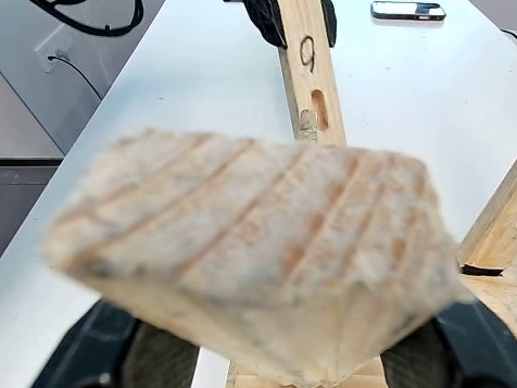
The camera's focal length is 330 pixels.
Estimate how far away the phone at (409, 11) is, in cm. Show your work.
True size ≈ 15.3 cm
Edge pixels: (370, 10), (444, 12)
Apparent size = √((444 − 370)² + (12 − 10)²) = 74 px
Distance from the camera = focal length × true size / apparent size = 330 × 15.3 / 74 = 68.2 cm
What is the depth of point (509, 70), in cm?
53.5
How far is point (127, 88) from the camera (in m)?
0.494
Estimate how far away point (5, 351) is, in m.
0.243
